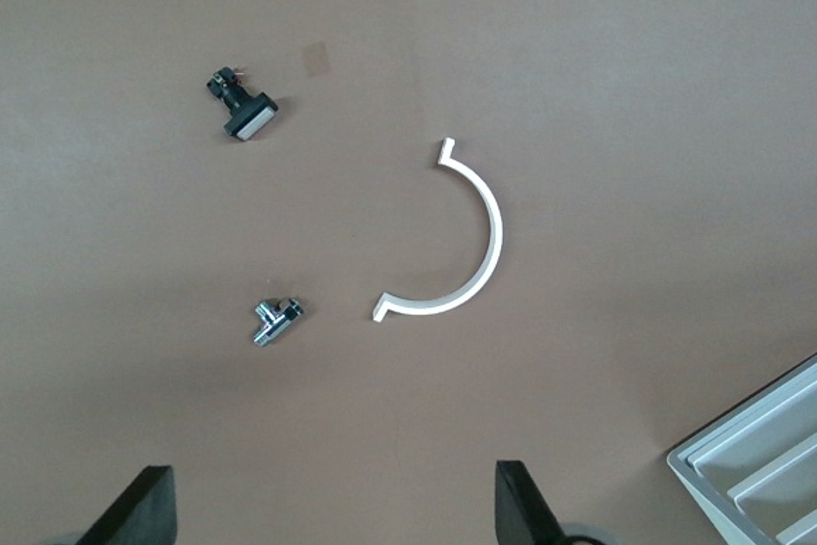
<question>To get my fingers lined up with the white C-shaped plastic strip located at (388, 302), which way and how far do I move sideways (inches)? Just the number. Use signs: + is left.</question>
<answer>-1.0</answer>
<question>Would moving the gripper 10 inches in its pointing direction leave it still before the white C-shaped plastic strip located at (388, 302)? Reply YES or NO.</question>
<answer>YES.</answer>
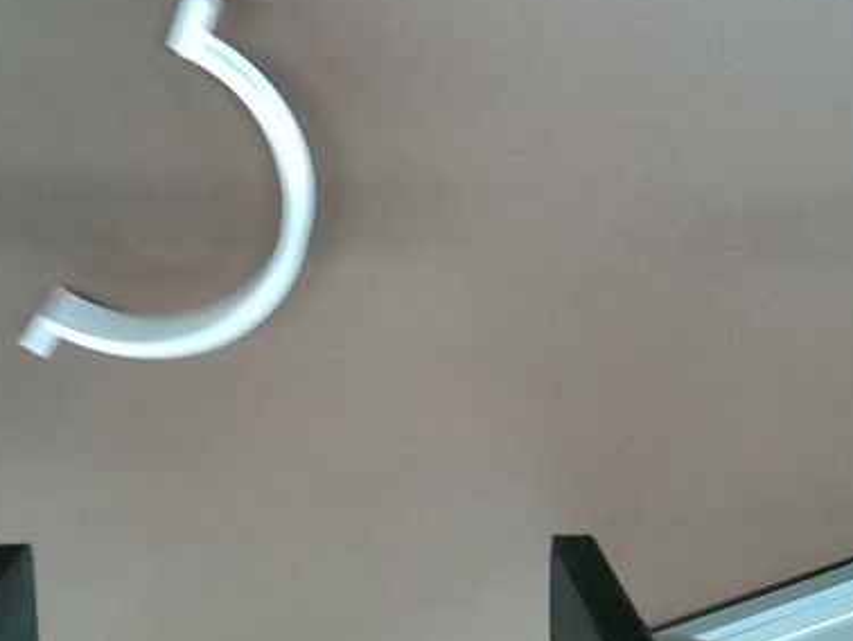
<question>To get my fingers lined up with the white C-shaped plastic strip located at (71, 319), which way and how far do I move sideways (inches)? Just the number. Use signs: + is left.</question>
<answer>+5.0</answer>
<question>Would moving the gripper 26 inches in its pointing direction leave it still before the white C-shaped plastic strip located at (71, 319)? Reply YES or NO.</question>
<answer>NO.</answer>
